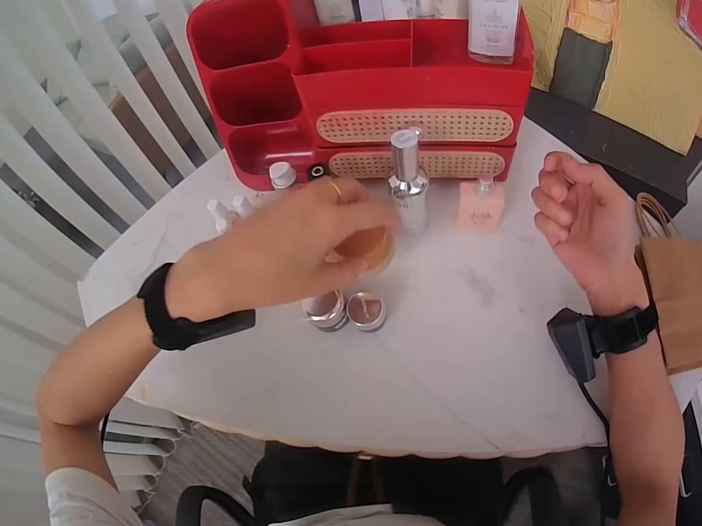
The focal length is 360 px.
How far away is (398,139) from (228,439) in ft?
3.652

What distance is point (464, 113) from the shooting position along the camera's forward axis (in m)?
0.308

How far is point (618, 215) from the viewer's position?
0.222 metres

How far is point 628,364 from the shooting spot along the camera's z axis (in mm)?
232

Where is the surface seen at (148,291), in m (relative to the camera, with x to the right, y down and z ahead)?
(-0.142, 0.021, 0.223)

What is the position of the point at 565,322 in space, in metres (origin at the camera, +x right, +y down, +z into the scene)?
(0.182, 0.053, 0.268)

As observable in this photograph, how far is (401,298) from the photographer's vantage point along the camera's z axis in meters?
0.376

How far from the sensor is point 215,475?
0.972 metres

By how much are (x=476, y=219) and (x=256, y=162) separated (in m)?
0.287

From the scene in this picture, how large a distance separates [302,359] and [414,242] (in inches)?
6.91

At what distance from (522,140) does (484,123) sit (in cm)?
15.5

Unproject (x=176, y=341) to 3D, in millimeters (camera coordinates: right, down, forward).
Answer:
(-120, 54, 225)

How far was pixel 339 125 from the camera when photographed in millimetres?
347

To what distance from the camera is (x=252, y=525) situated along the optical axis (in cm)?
55.9

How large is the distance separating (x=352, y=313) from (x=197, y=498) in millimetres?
443

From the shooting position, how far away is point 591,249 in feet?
0.827

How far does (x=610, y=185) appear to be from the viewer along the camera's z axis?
8.68 inches
